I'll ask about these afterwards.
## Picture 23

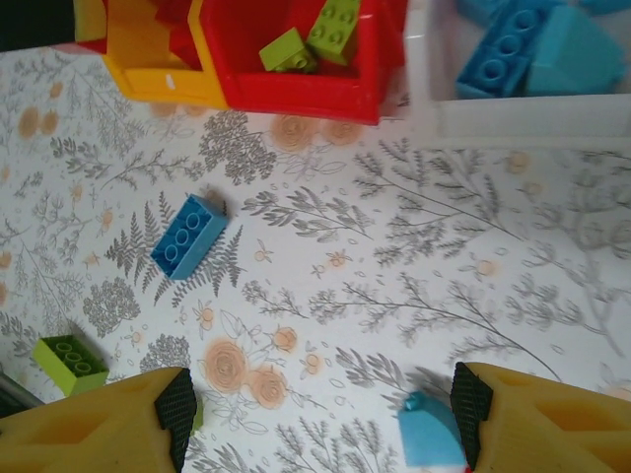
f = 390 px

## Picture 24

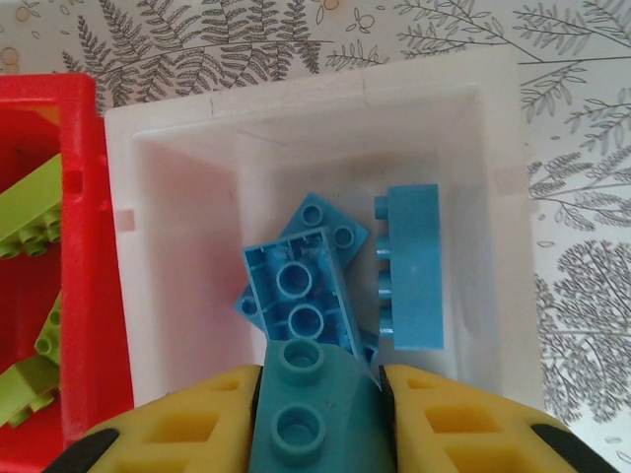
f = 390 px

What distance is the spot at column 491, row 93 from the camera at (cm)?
9.9 cm.
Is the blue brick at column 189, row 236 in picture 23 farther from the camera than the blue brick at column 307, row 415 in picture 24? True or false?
True.
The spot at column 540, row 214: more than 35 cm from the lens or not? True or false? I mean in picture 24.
False.
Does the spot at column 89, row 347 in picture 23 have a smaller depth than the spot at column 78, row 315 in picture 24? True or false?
False.
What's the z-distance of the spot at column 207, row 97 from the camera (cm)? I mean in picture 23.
29.4 cm.
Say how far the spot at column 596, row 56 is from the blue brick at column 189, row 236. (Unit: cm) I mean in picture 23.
28.3 cm.
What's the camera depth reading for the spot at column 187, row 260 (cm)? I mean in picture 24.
14.6 cm.
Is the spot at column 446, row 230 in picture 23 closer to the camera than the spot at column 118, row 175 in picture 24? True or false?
False.
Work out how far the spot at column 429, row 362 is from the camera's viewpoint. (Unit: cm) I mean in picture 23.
24.0 cm.
